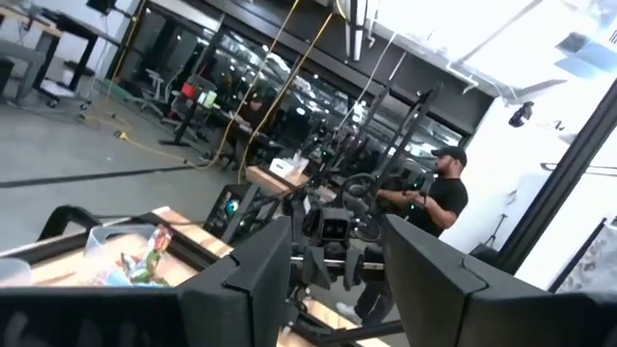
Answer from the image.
<question>Who's farther from the camera here, the spot at x=122, y=171 or the spot at x=489, y=186?</question>
<answer>The spot at x=489, y=186</answer>
<question>What is the distance between the camera and the spot at x=405, y=66?</question>
<answer>4.43 meters</answer>
<question>Determine whether the spot at x=397, y=33 is positioned at a distance of less than 5 meters from the camera. (yes/no)</question>
<answer>Yes</answer>
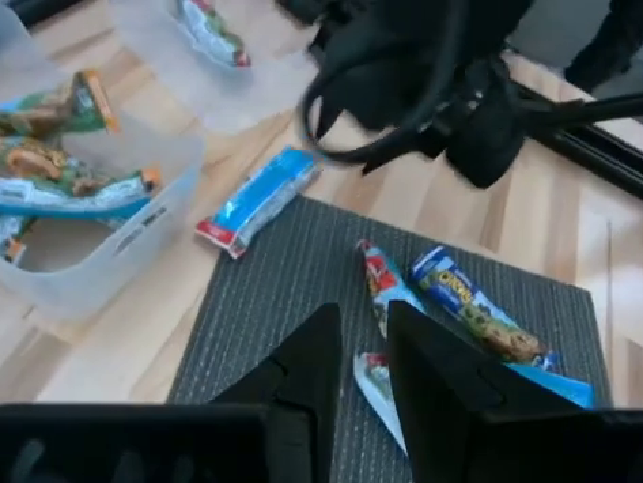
<question>Who's farther from the camera here, the spot at x=449, y=158 or the spot at x=566, y=267?</question>
<answer>The spot at x=566, y=267</answer>
<question>What is the distance between the camera and the spot at x=18, y=202?</question>
<answer>0.27 meters</answer>
<question>Determine whether the spot at x=313, y=214 is positioned at a distance of less than 0.2 meters from the camera. (yes/no)</question>
<answer>No</answer>
